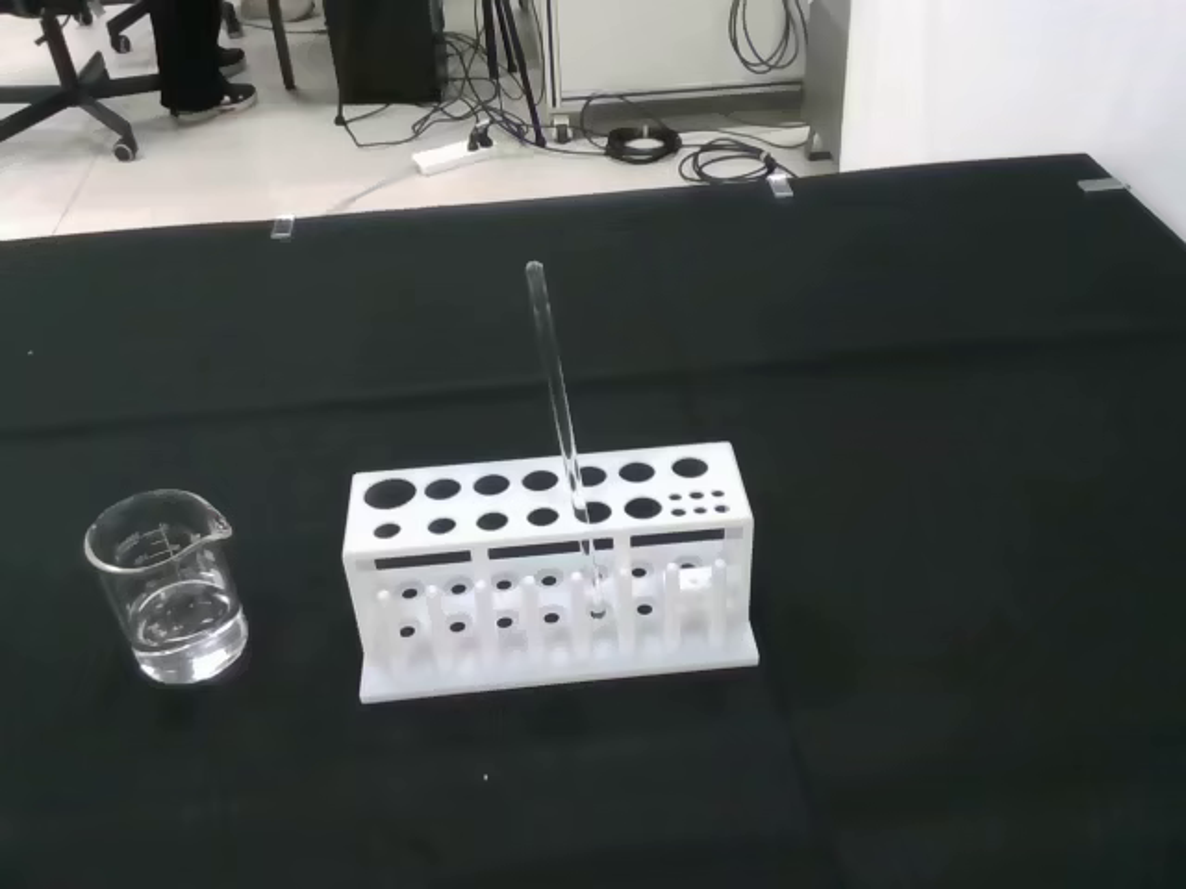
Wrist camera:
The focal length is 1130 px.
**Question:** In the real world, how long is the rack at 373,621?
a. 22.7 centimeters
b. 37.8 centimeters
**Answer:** a

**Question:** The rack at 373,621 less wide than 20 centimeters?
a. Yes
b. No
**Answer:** a

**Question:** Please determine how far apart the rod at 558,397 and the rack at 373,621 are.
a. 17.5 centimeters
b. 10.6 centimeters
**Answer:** a

